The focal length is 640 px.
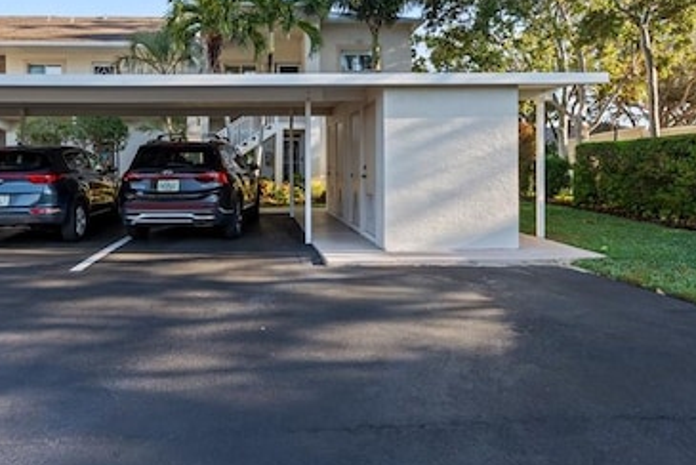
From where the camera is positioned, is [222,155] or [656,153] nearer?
[222,155]

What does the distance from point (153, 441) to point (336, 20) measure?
16820 mm

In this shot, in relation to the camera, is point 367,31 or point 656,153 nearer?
point 656,153

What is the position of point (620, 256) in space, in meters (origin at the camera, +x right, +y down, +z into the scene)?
(3.78, 0.30, 9.55)

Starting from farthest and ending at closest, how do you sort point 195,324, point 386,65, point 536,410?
point 386,65 > point 195,324 > point 536,410

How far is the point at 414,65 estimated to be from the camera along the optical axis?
22615 millimetres

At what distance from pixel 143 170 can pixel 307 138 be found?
2855mm

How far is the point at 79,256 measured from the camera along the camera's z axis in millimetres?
8928

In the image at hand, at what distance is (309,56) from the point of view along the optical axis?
1868 cm

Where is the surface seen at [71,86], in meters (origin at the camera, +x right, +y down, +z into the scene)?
(-4.16, -2.19, 9.08)

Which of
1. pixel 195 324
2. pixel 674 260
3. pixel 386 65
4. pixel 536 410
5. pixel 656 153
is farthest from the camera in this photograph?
pixel 386 65

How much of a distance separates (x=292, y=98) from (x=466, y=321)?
6.47 m

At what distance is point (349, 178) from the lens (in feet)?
43.0

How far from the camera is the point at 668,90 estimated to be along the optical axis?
3453cm

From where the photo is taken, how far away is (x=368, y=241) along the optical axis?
35.3ft

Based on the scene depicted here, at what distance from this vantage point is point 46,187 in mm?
9409

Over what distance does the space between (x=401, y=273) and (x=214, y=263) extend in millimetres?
2479

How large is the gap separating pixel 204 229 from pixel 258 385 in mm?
8279

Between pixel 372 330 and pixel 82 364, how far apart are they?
2.37 metres

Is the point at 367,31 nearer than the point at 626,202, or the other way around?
the point at 626,202

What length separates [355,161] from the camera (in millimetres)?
12401

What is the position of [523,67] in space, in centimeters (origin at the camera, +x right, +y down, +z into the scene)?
(710, -683, 2677)

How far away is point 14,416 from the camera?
11.8 ft
